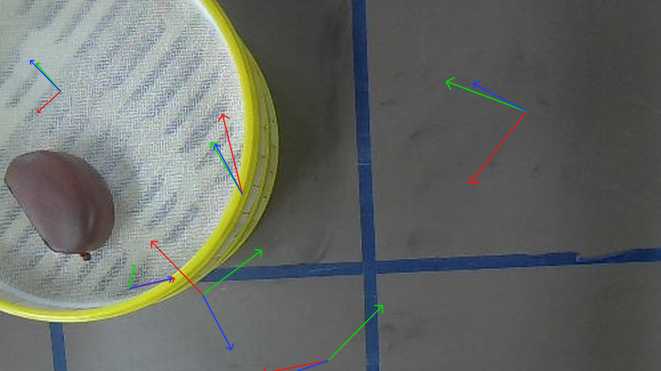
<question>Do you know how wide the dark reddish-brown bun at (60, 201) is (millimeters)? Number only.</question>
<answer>49</answer>
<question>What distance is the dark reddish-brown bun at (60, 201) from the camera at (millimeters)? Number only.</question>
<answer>346</answer>
